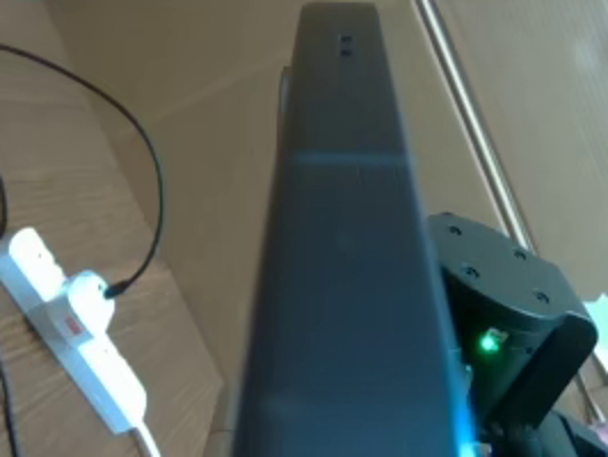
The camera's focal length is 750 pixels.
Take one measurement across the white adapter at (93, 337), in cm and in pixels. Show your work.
Physical size: about 20.0 cm
Opposite edges: (16, 233), (145, 407)
Size in pixels = sqrt((145 - 16)^2 + (407 - 233)^2) = 217 px
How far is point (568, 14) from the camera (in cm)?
87.4
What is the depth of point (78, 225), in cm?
80.7
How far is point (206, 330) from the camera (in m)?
1.025
